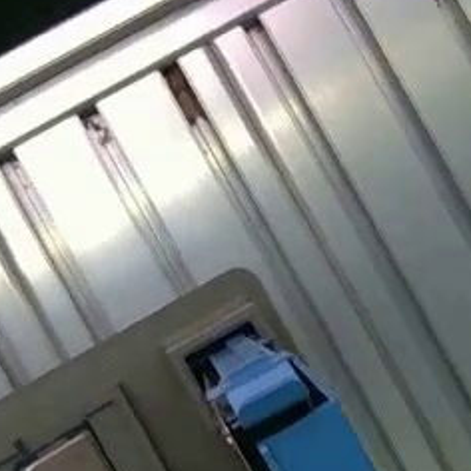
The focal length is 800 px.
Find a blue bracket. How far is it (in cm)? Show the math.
Pixel: (268, 396)
Opposite edges: (260, 456), (337, 402)
Size in the image = sqrt((337 - 260)**2 + (456 - 402)**2) = 94 px
Physical size ~ 2.1 cm
Distance = focal length * physical size / size in the image = 800 * 2.1 / 94 = 17.9 cm
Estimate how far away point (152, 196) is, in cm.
33.8
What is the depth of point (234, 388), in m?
0.18
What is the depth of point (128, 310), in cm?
33.6
